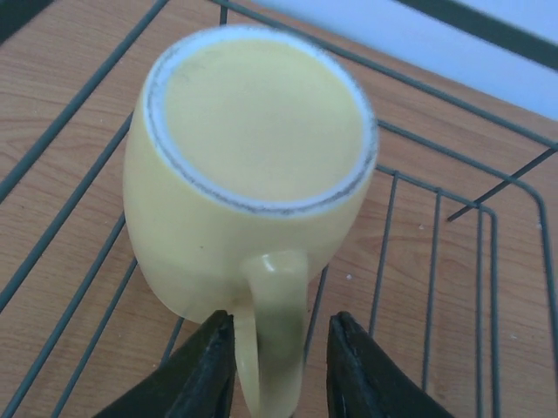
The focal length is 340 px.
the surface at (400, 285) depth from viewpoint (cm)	21.0
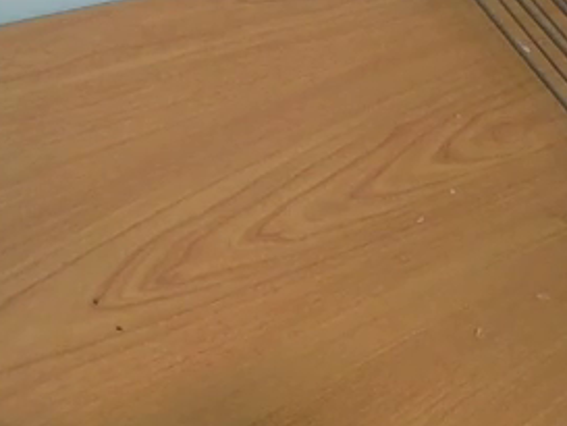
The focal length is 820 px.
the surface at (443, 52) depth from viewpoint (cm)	59.3
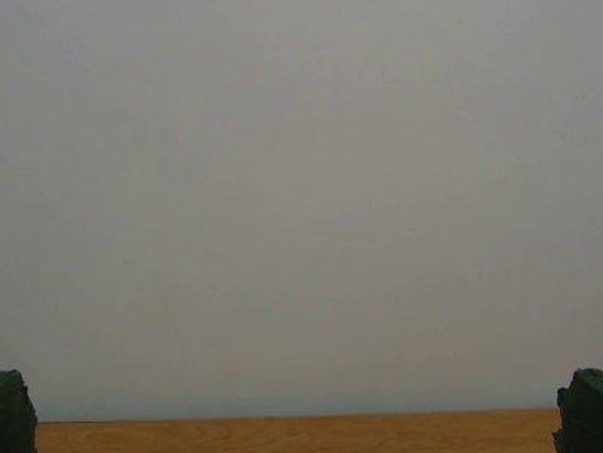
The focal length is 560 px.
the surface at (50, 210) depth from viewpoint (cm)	48.7
